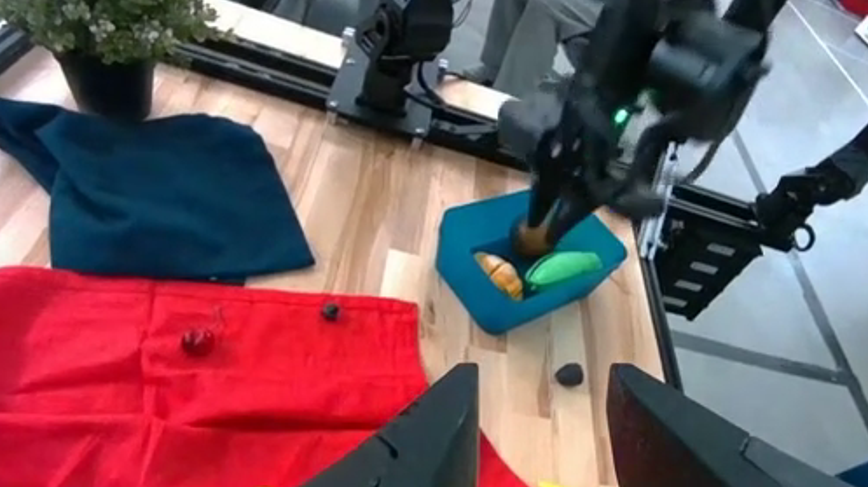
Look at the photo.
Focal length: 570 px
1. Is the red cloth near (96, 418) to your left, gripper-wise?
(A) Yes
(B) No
A
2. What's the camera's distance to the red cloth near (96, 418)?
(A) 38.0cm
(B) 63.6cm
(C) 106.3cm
A
